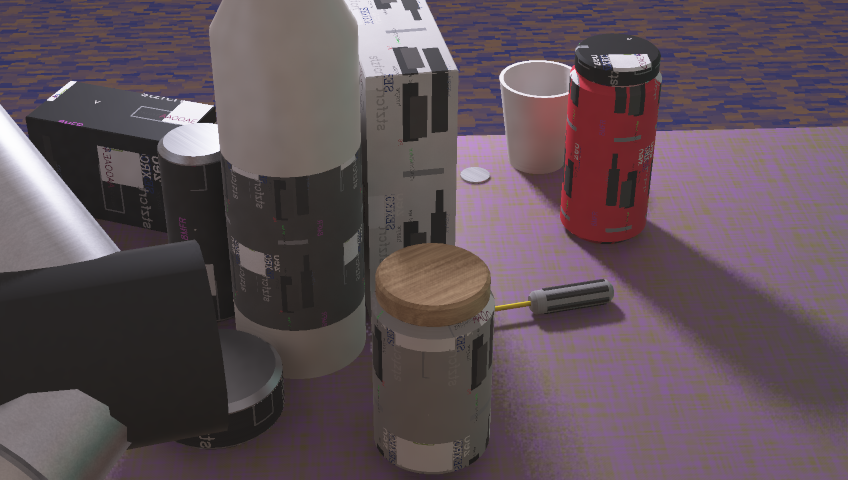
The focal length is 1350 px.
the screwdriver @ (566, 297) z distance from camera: 94.4 cm
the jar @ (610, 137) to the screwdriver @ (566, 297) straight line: 12.1 cm
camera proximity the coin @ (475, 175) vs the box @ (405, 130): the box
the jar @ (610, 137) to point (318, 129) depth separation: 17.5 cm
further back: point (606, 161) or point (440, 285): point (606, 161)
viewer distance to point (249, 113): 78.6 cm
